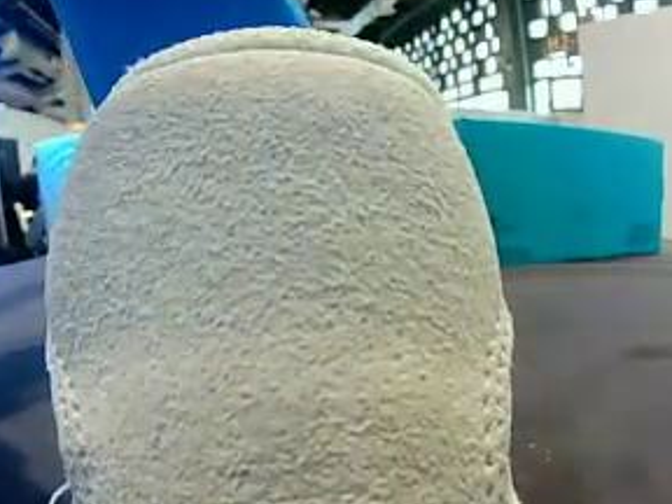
Q: the depth at the point at 647,213?
A: 0.495 m
Q: Between the point at 584,402 and the point at 372,285, which is at greater depth?
A: The point at 584,402
Q: Is the point at 598,390 at less than 0.35 m from the camera? True or false?
A: True
Q: Could you estimate how far the point at 654,113 is from the camera?
A: 4.216 m
Q: I'd like to know which is nearer the camera: the point at 607,470 or the point at 215,218.
A: The point at 215,218
Q: How far would I have to move to get from the point at 598,390 to the point at 607,470 in a straight line?
A: 0.067 m
